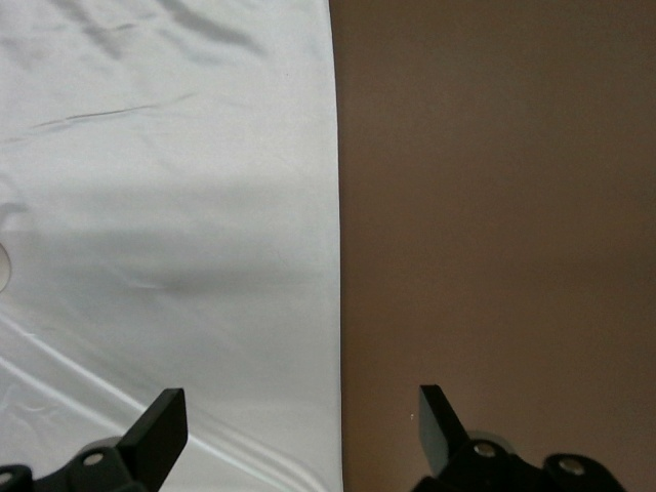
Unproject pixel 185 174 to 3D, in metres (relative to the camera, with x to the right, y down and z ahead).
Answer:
(-0.160, -0.080, 0.435)

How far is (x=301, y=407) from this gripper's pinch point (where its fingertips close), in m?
0.375

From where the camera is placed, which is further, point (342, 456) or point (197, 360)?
point (342, 456)

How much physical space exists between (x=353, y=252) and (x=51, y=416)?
1.464 ft

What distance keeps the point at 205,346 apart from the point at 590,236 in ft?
1.558

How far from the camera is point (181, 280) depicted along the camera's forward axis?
0.465 meters

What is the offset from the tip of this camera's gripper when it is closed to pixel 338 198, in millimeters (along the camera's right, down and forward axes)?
(20, -115, 280)

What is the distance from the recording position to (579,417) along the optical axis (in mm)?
515

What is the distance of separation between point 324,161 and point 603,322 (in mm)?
391

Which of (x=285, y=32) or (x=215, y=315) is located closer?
(x=285, y=32)

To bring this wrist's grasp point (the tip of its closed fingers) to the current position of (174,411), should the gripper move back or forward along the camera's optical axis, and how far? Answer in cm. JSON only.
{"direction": "back", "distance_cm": 2.6}

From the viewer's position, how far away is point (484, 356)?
0.492 meters

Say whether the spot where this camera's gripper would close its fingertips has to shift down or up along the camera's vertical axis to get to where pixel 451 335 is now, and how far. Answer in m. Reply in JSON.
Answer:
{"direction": "down", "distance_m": 0.048}

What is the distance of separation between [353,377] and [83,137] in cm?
41.6

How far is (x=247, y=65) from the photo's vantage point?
0.407 metres

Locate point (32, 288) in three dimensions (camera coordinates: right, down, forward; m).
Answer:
(-0.354, 0.049, 0.467)

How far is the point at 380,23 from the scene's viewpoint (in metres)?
0.399

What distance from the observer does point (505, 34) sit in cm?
40.1

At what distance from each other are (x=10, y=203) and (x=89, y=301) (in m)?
0.138

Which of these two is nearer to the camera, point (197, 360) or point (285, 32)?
point (285, 32)

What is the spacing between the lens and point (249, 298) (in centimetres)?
47.1

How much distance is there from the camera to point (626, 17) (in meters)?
0.397

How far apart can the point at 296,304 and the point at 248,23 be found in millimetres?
307

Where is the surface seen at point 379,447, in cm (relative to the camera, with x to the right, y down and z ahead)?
(6.6, 26.7, 52.7)

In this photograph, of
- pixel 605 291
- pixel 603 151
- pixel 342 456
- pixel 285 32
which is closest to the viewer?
pixel 285 32

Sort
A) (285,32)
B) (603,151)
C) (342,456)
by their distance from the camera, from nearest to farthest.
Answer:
(285,32)
(603,151)
(342,456)

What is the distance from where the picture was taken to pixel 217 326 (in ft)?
1.575
